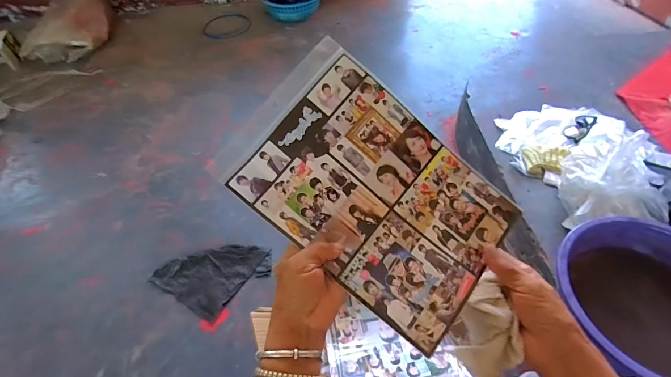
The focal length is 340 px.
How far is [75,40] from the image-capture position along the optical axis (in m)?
1.711

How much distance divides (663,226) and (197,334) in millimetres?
973

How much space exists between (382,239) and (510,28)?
1720 mm

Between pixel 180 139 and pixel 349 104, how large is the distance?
43.85 inches

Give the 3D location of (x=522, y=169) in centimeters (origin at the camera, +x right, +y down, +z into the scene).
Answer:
(45.6, -4.6, 84.2)

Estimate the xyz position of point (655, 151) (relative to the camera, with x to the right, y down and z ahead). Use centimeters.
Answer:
(78.3, -9.0, 84.9)

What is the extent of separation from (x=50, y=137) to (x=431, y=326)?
164.8cm

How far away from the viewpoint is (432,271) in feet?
1.131

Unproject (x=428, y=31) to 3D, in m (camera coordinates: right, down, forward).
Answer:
(0.440, -0.744, 1.623)

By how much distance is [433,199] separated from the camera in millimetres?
363

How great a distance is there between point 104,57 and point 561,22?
2.259m

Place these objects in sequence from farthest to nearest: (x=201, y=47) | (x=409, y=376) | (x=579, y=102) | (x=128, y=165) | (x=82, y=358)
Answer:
(x=201, y=47) → (x=128, y=165) → (x=579, y=102) → (x=82, y=358) → (x=409, y=376)

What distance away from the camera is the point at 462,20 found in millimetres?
1673

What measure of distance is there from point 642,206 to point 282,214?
2.322 feet

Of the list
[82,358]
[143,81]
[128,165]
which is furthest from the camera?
[143,81]

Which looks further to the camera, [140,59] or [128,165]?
[140,59]

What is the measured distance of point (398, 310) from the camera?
1.071 ft

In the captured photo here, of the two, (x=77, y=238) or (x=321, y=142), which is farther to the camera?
(x=77, y=238)

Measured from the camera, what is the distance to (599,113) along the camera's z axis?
94.4 centimetres

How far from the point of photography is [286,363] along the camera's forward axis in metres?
0.297

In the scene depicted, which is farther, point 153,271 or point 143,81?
point 143,81

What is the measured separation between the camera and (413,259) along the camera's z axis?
13.71 inches

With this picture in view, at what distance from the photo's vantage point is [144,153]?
1245mm
